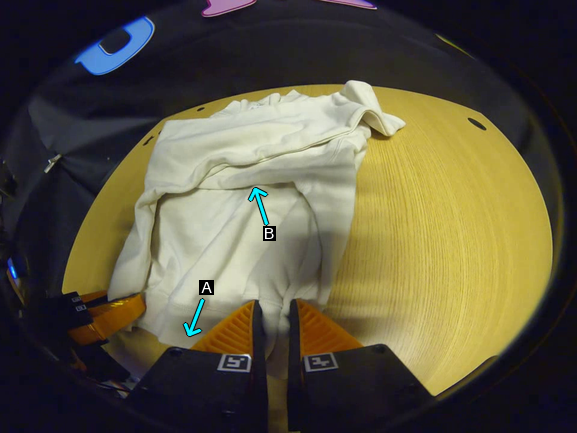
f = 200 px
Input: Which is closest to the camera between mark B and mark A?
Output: Mark A.
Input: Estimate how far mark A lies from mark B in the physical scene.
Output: 7.1 inches.
